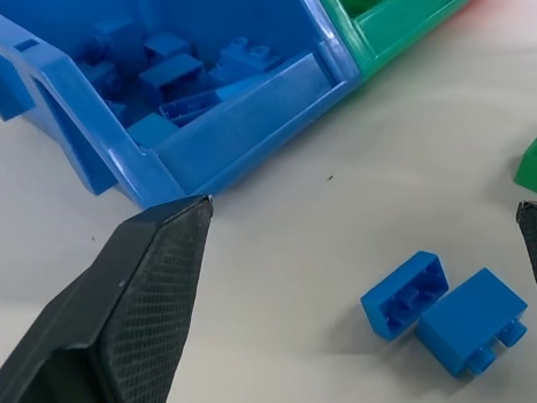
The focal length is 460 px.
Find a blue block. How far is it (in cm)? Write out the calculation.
Pixel: (412, 288)
Endpoints: (370, 324), (441, 267)
Apparent span = sqrt((441 - 370)^2 + (324 - 267)^2) = 91 px
Real span: about 3.2 cm
Depth = focal length * real span / apparent span = 460 * 3.2 / 91 = 16.2 cm
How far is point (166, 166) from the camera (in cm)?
16.4
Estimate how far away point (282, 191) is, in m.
0.210
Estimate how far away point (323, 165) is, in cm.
22.2
